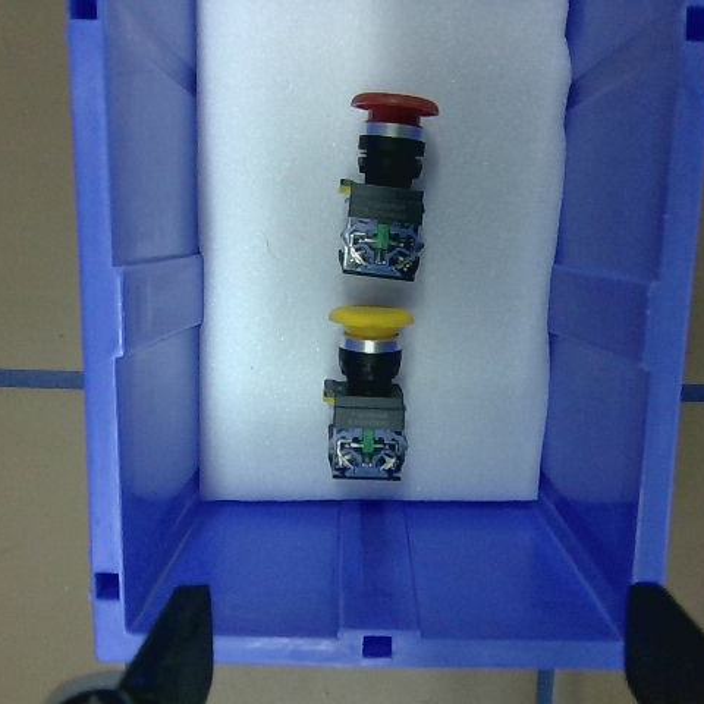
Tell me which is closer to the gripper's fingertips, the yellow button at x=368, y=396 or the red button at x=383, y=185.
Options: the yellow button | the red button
the yellow button
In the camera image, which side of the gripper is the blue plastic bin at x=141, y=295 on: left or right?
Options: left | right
left
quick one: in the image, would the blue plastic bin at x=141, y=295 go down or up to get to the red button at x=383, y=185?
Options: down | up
up
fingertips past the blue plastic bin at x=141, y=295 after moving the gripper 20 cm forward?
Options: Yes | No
Yes
